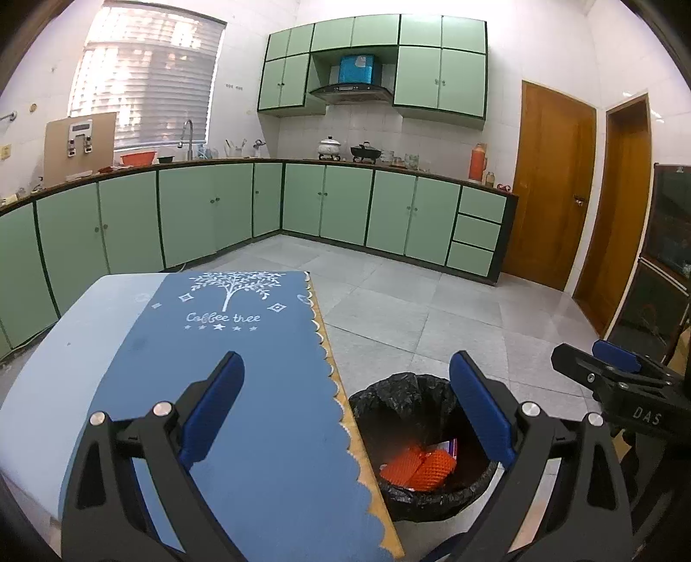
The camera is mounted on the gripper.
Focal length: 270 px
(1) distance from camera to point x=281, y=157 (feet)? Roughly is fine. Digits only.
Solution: 10
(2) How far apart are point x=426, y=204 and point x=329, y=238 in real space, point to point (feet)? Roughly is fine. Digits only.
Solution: 3
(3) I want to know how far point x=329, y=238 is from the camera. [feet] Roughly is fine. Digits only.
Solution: 8
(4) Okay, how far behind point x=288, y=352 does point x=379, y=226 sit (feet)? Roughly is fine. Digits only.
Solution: 6
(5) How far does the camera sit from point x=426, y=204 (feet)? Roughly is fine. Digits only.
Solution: 7
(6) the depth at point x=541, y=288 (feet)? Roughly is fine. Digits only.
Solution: 7
